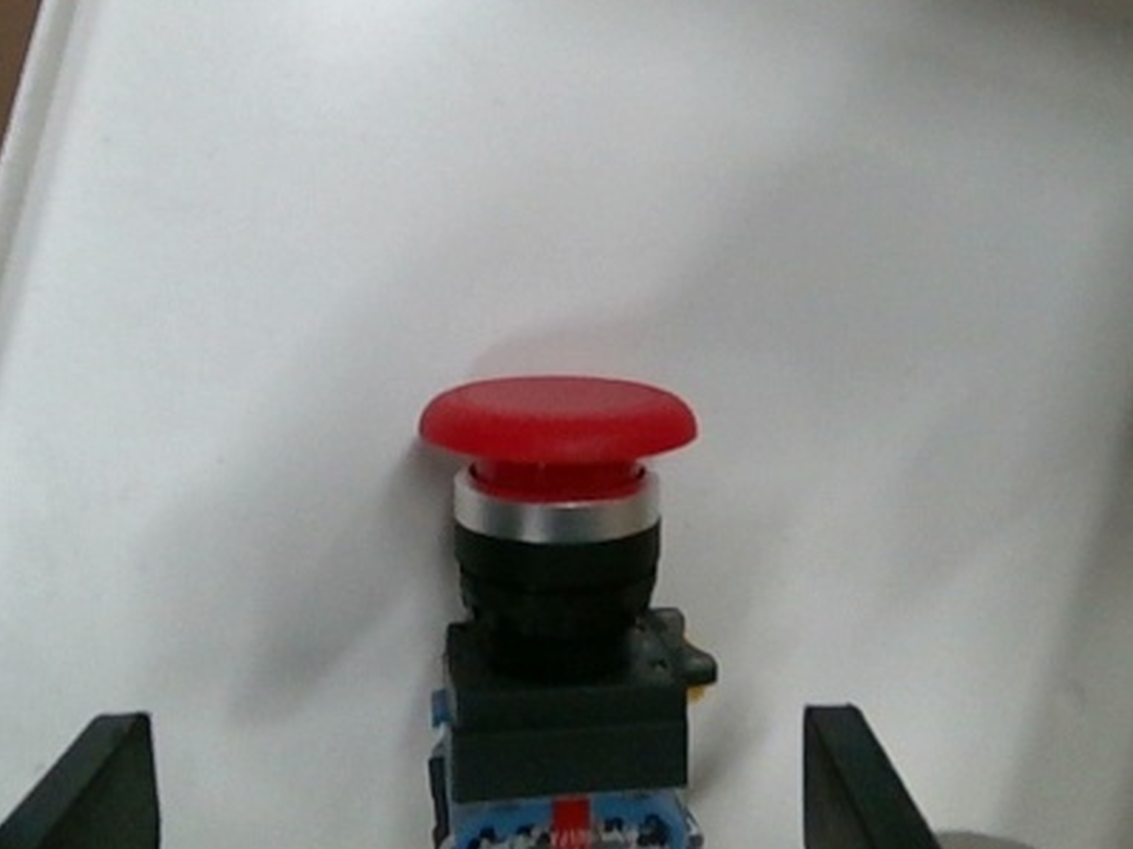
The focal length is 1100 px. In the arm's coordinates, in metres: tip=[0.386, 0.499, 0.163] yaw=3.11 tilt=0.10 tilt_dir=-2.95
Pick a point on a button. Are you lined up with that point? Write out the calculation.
Button: pixel (552, 640)
Going straight down, the gripper lands at: (479, 728)
Gap right in the picture ≈ 0.009 m
Gap up in the picture ≈ 0.020 m
Picture right, in the arm's axes = (cos(yaw), sin(yaw)) = (cos(3.11), sin(3.11)) = (-1.000, 0.032)
Picture up, in the arm's axes = (-sin(yaw), cos(yaw)) = (-0.032, -1.000)
Move = gap right × picture right + gap up × picture up = 0.009 × (-1.000, 0.032) + 0.020 × (-0.032, -1.000) = (-0.010, -0.020) m
Goal = tip + move = (0.386, 0.499) + (-0.010, -0.020) = (0.376, 0.479) m
Distance to move = √((-0.010)² + (-0.020)²) = 0.022 m
Lined up (within 0.02 m)? 0.022 ≥ 0.02, so no
